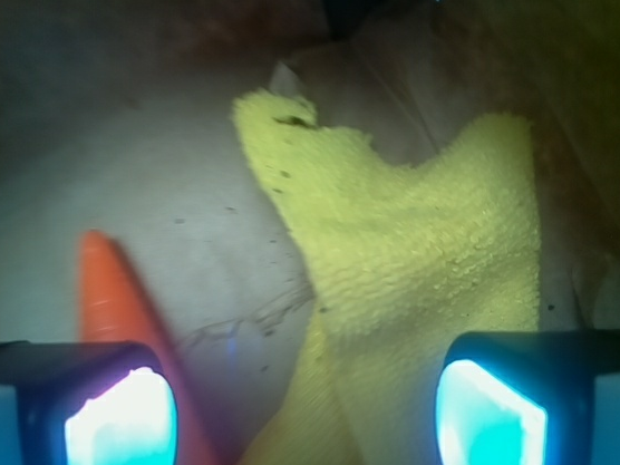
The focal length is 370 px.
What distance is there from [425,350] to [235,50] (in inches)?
4.53

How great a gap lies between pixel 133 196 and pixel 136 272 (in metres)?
0.025

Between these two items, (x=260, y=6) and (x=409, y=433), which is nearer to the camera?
(x=409, y=433)

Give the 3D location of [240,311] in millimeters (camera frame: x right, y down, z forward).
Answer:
(-21, 24, 110)

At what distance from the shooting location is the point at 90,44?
0.105m

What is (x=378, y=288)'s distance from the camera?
0.076 metres

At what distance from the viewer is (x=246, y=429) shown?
99 mm

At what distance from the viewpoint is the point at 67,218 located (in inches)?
4.37

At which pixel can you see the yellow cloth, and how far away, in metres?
(423,267), 0.078 metres

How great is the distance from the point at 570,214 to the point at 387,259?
0.073m

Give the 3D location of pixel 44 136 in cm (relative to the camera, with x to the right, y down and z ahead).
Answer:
(-8.5, -3.1, 11.0)

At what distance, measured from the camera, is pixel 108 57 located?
0.362 ft

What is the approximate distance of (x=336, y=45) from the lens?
13.4 cm

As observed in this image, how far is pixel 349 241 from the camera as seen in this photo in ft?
0.253

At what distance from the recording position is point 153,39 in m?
0.114
